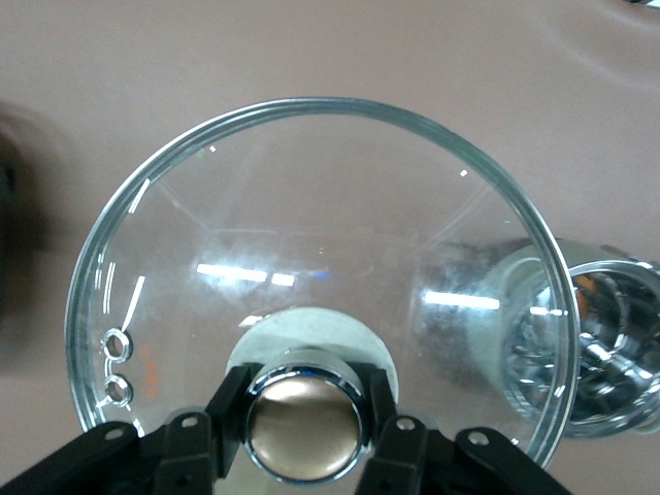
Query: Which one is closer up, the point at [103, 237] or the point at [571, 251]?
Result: point at [103, 237]
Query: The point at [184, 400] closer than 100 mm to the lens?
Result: No
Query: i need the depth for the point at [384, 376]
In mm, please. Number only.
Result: 149
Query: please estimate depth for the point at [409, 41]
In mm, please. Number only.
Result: 538
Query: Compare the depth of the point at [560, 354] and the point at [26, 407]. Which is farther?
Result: point at [26, 407]
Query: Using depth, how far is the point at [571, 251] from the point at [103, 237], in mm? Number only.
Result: 529
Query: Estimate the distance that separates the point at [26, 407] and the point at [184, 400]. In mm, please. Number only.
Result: 623
